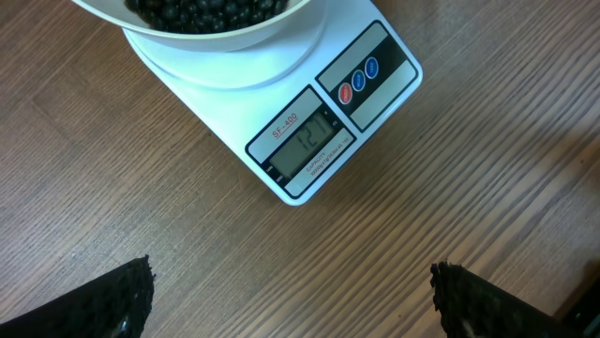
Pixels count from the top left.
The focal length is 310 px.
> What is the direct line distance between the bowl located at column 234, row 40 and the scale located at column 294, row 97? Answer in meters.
The distance of the bowl located at column 234, row 40 from the scale located at column 294, row 97 is about 0.082 meters.
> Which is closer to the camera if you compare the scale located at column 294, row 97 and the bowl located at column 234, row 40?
Out of the scale located at column 294, row 97 and the bowl located at column 234, row 40, closest to the camera is the bowl.
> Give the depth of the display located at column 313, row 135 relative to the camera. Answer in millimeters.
Measured from the camera, the display located at column 313, row 135 is 227 millimeters away.
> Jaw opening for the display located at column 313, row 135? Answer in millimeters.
The physical width of the display located at column 313, row 135 comes out to 20 millimeters.
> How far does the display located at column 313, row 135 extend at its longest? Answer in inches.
The physical length of the display located at column 313, row 135 comes to roughly 2.0 inches.
